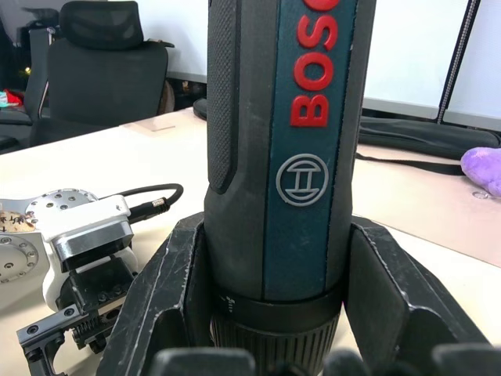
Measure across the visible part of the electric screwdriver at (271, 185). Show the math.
Actual span ≈ 3.2 cm
Opposite edges: (209, 184), (350, 187)
Apparent span = √((350 − 209)² + (187 − 184)²) = 141 px
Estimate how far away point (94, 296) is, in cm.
19.3
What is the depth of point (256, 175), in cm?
6.4
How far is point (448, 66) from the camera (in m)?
0.70
